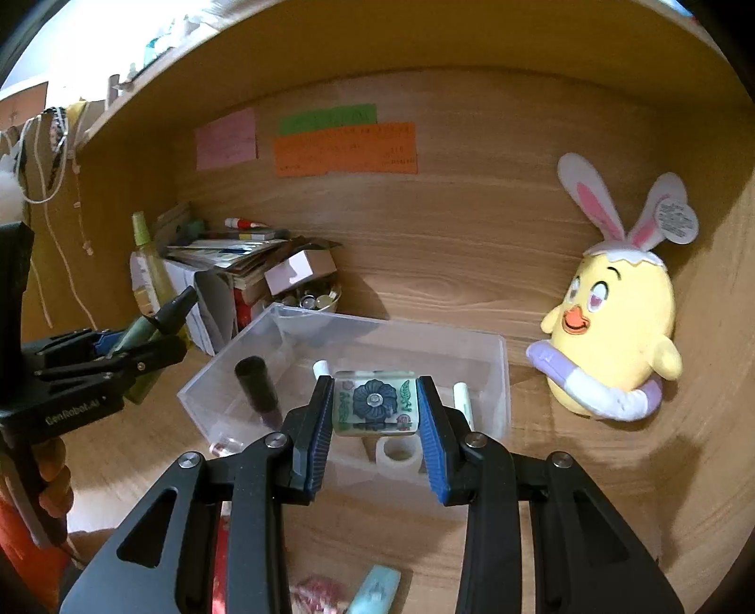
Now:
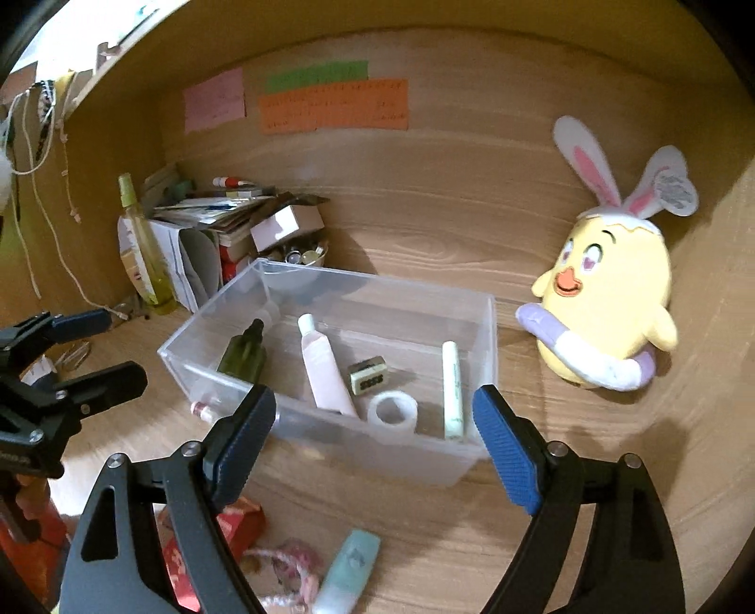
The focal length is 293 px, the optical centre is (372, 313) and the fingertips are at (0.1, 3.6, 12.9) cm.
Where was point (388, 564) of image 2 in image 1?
[408, 596]
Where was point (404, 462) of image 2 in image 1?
[415, 497]
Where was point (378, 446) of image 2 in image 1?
[388, 483]
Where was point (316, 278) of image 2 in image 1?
[329, 322]
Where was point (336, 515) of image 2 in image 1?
[356, 552]
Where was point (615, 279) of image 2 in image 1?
[621, 314]
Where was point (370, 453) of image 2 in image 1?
[383, 491]
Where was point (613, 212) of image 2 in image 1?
[617, 247]
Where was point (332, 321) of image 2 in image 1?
[346, 363]
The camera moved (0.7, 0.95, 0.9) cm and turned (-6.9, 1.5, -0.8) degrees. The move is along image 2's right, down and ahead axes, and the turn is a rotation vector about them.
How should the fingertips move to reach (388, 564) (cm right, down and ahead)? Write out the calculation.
In image 1: (408, 596)
Lens distortion: too large to triangulate
Estimated depth: about 14.2 cm
Right of the camera: about 1.1 cm
Down from the camera: about 16.9 cm
Offset = (right, down, depth) - fingertips = (1.1, 16.9, 14.2) - (0.1, 3.6, 12.9) = (1.0, 13.3, 1.3) cm
Between the fingers? no
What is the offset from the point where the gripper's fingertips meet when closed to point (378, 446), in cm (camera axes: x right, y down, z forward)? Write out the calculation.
In image 1: (388, 483)
Lens distortion: too large to triangulate
Estimated depth: about 17.1 cm
Right of the camera: about 0.3 cm
Down from the camera: about 8.4 cm
Offset = (right, down, depth) - fingertips = (0.3, 8.4, 17.1) - (0.1, 3.6, 12.9) = (0.2, 4.8, 4.2) cm
Between the fingers? no
